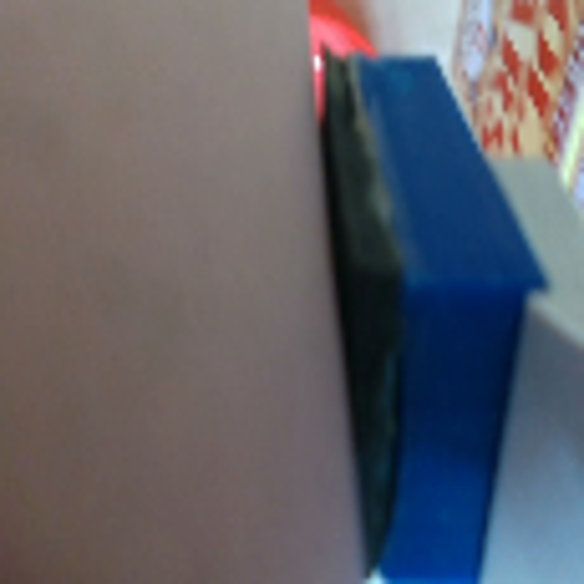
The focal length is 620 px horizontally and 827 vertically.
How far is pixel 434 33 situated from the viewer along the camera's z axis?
29.9cm

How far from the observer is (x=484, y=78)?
0.877ft

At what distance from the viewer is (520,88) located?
23.7 cm

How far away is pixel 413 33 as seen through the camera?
0.30m

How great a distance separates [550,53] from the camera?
21.6 centimetres

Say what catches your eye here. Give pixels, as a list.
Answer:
- cup wall [124,281]

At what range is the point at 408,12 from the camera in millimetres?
295

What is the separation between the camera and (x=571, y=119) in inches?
8.14

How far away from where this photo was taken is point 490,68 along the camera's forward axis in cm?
26.3
